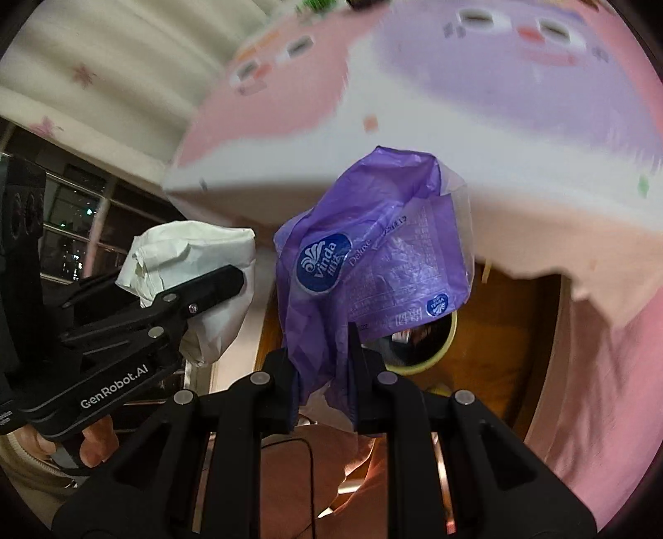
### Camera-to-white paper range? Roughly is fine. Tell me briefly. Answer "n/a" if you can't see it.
It's roughly 119 millimeters from the lens.

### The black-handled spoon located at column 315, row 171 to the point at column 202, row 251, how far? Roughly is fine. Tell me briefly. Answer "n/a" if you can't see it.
n/a

